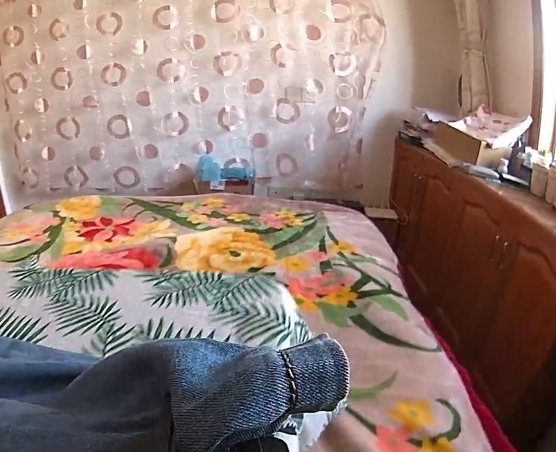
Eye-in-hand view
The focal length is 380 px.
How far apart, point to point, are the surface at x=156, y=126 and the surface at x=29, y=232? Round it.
41 in
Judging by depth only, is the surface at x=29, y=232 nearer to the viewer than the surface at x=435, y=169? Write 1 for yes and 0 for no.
1
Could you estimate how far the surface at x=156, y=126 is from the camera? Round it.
76 in
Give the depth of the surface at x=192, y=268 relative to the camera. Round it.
38 in
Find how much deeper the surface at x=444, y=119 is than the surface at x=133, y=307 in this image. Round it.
53 in
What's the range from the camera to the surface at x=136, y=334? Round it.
14 in
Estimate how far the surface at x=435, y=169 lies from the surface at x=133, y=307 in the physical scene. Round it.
62 in
